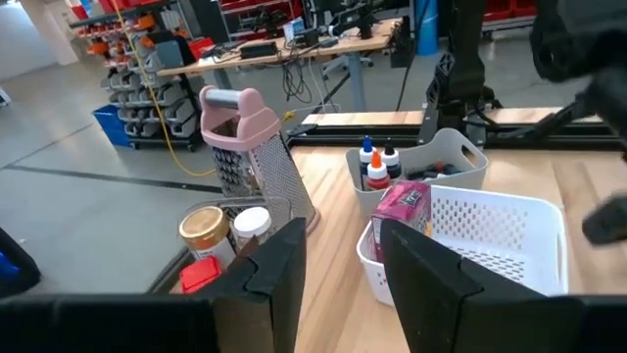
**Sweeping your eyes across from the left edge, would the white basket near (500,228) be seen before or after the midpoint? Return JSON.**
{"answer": "after"}

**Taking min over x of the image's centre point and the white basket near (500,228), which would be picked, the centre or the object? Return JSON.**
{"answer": "the centre"}

